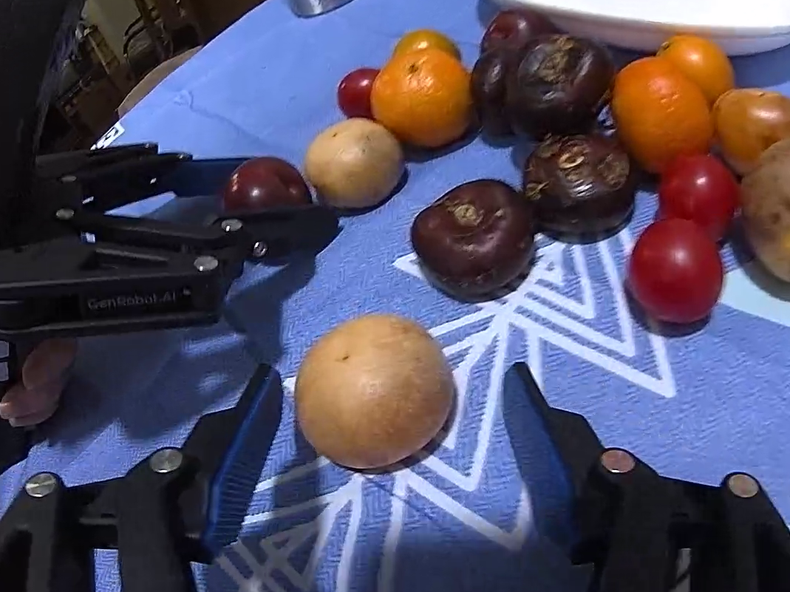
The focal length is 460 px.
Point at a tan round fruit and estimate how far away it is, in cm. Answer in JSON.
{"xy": [375, 389], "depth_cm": 11.0}
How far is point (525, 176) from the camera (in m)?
0.158
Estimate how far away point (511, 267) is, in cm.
14.0
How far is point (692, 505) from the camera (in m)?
0.063
